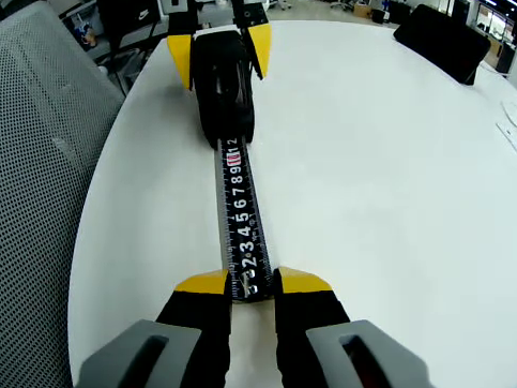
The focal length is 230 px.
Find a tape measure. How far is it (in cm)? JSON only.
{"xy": [245, 253], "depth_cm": 12.7}
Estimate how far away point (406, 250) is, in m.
0.120
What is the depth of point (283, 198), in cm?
15.8
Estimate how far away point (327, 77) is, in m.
0.270
